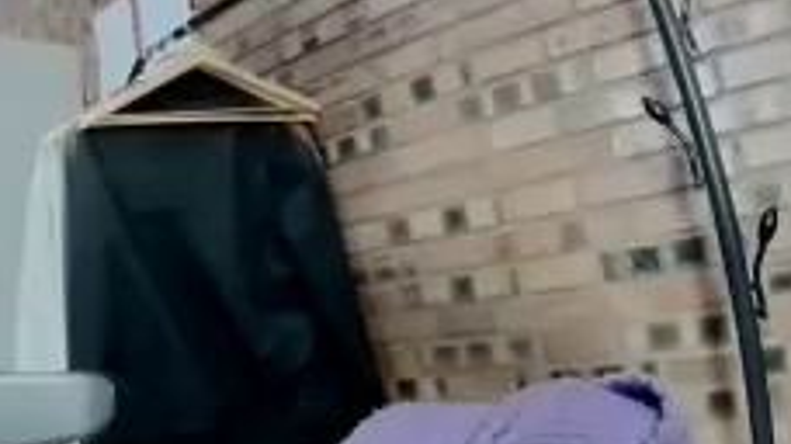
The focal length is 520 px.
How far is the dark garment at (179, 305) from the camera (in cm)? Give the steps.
Real size ≈ 47.5 cm
Edge pixels: (72, 323), (349, 278)
Size in pixels = √((349 − 72)² + (323 − 278)²) = 281 px
Depth = focal length × real size ÷ size in pixels = 520 × 47.5 ÷ 281 = 87.9 cm
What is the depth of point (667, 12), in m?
0.528
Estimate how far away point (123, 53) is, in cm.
145.1
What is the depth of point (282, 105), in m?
1.032
